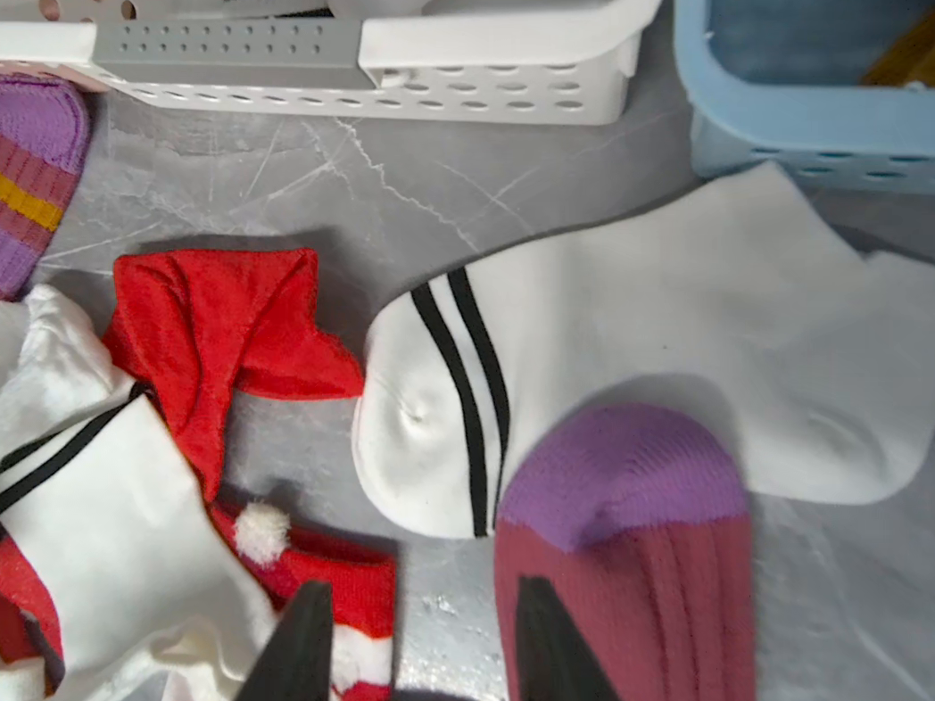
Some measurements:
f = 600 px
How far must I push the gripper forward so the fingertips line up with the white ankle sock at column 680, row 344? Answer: 3.7 inches
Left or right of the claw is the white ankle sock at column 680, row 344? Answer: right
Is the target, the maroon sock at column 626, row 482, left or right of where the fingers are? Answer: right
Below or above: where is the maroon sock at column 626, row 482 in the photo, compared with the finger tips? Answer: above
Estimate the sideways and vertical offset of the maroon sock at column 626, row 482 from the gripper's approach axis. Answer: right: 2.4 inches; down: 1.5 inches
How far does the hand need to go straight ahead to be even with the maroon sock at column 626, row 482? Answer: 2.5 inches
